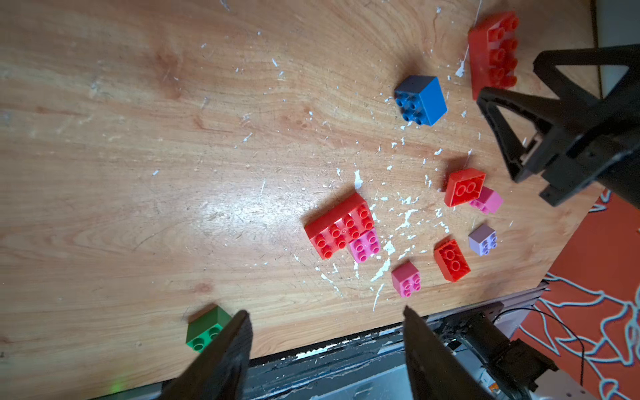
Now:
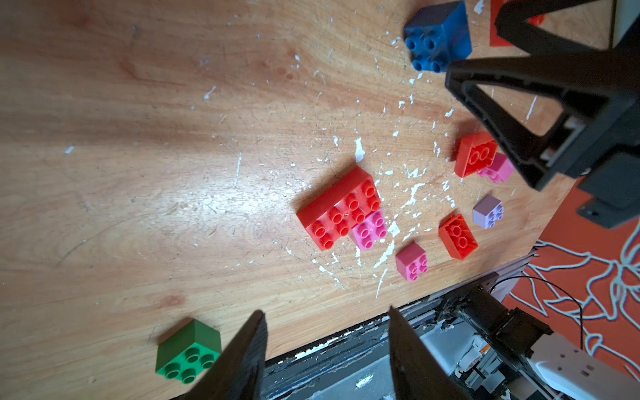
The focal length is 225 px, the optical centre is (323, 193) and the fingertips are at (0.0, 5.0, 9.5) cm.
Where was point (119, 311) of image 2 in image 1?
[166, 291]
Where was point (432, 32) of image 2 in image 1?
[413, 97]
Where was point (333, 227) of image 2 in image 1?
[333, 241]
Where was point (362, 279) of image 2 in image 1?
[360, 290]
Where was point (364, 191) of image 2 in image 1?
[359, 213]
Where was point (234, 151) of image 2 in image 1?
[260, 177]
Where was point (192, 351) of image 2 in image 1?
[214, 330]
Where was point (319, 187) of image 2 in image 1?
[323, 207]
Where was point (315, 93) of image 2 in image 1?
[323, 137]
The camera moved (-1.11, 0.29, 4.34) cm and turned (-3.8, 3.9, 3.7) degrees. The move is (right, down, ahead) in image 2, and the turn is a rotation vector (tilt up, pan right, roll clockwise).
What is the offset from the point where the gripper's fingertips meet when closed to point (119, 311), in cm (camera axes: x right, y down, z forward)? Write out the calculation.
Match in image 1: (166, 291)
Lens distortion: small
With the camera's turn undone = (166, 291) rotated by (3.8, -3.9, -3.7) degrees = (154, 289)
Disparity in x = 154 - 119 = 35 px
Pixels from centre = 154 - 323 = -169 px
Depth = (focal length * move right - pixels from centre * move ahead) / disparity = (225 * (-1.11) - (-169) * 4.34) / 35 = (-249.75 - (-733.46)) / 35 = 483.71 / 35 = 13.8 cm
Right of the camera ~ -12.6 cm
Down from the camera ~ 6.8 cm
Offset = (right, down, depth) - fingertips = (-12.6, 6.8, 13.8) - (0.0, 5.0, 9.5) = (-12.6, 1.8, 4.3) cm
Between the fingers? no
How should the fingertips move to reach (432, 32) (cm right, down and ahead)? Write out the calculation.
Match in image 1: (413, 97)
Lens distortion: small
With the camera's turn undone = (413, 97) rotated by (3.8, -3.9, -3.7) degrees = (391, 76)
Disparity in y = 76 - 32 = 44 px
Pixels from centre = 76 - 193 = -117 px
Depth = (focal length * move down - pixels from centre * move ahead) / disparity = (225 * 0.29 - (-117) * 4.34) / 44 = (65.25 - (-507.78)) / 44 = 573.03 / 44 = 13.0 cm
Right of the camera ~ 6.3 cm
Down from the camera ~ -8.7 cm
Offset = (right, down, depth) - fingertips = (6.3, -8.7, 13.0) - (0.0, 5.0, 9.5) = (6.3, -13.7, 3.5) cm
Between the fingers? no
